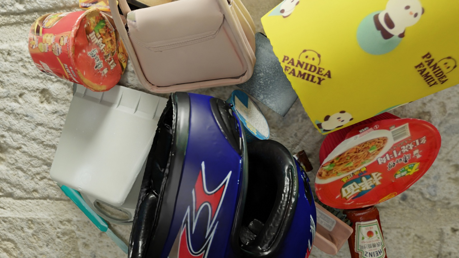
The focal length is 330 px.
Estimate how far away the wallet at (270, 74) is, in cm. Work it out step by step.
Edges: (257, 32), (284, 116)
Real size parallel to the image plane ≈ 15.0 cm
Size in pixels = sqrt((284 - 257)^2 + (116 - 32)^2) = 88 px
Depth = focal length * real size / size in pixels = 330 * 15.0 / 88 = 56.2 cm
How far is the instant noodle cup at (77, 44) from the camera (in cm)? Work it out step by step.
Edges: (28, 50), (126, 51)
Real size parallel to the image plane ≈ 16.8 cm
Size in pixels = sqrt((126 - 28)^2 + (51 - 50)^2) = 98 px
Depth = focal length * real size / size in pixels = 330 * 16.8 / 98 = 56.6 cm
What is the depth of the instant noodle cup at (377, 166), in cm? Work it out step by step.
Edges: (314, 184), (440, 136)
Real size parallel to the image plane ≈ 20.7 cm
Size in pixels = sqrt((440 - 314)^2 + (184 - 136)^2) = 135 px
Depth = focal length * real size / size in pixels = 330 * 20.7 / 135 = 50.6 cm
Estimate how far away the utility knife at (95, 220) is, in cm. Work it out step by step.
Edges: (59, 184), (127, 253)
Real size parallel to the image plane ≈ 21.0 cm
Size in pixels = sqrt((127 - 59)^2 + (253 - 184)^2) = 97 px
Depth = focal length * real size / size in pixels = 330 * 21.0 / 97 = 71.4 cm
